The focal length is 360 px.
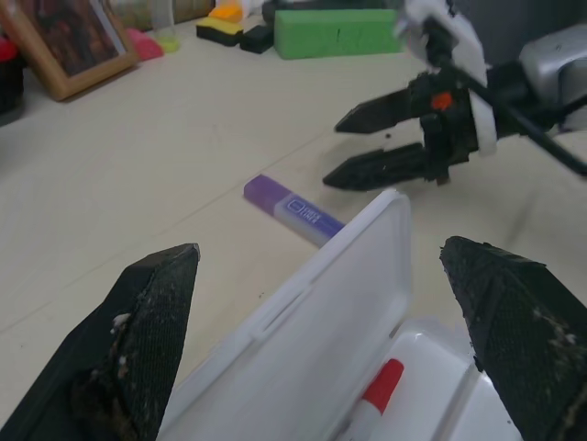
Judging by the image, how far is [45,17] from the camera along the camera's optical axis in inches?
14.94

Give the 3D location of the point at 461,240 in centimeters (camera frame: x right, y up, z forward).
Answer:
(4.5, -0.5, 9.7)

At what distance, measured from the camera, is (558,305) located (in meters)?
0.064

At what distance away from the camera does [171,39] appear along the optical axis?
1.678 feet

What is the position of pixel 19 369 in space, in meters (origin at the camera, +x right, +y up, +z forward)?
(-0.158, -0.085, 0.206)

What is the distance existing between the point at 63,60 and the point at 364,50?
404 millimetres

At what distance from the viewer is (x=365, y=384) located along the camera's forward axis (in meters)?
0.201

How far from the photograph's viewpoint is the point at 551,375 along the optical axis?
0.061 meters

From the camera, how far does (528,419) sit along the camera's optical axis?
6.7cm

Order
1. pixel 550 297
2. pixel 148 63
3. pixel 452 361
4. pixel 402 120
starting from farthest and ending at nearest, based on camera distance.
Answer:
1. pixel 148 63
2. pixel 402 120
3. pixel 452 361
4. pixel 550 297

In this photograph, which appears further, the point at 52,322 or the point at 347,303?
the point at 52,322

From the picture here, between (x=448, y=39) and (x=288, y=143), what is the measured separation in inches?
7.70

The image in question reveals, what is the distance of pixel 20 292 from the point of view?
239mm

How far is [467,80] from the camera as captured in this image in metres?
0.193

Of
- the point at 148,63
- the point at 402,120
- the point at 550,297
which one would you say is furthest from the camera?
the point at 148,63

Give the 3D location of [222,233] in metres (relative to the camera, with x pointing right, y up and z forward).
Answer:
(-0.055, -0.008, 0.281)

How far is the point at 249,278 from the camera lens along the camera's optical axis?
253mm

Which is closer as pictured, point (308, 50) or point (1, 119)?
point (1, 119)

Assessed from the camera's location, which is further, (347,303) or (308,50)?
(308,50)

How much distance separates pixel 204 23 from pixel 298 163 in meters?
0.356

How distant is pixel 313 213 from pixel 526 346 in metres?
0.224

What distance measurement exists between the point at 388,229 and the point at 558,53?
0.149m

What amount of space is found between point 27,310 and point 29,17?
318mm
